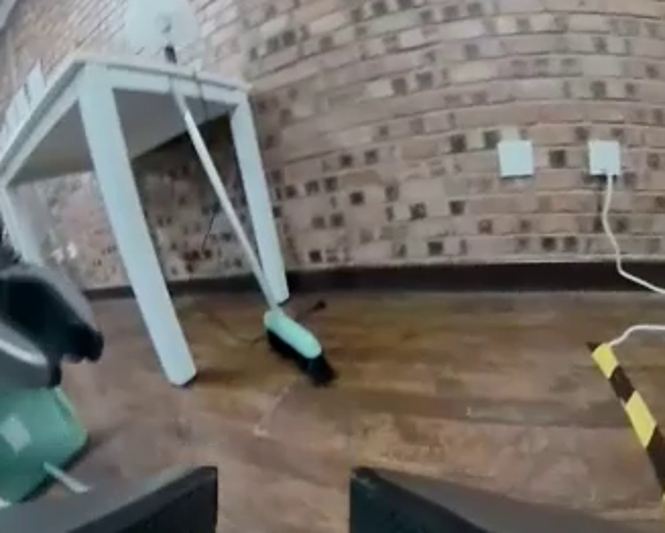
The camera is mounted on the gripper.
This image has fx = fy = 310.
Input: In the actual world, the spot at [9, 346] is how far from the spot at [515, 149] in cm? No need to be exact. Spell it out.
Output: Ninety-seven centimetres
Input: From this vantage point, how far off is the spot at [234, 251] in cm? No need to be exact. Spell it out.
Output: One hundred thirteen centimetres
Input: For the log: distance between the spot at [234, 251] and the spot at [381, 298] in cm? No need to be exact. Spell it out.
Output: Fifty-eight centimetres
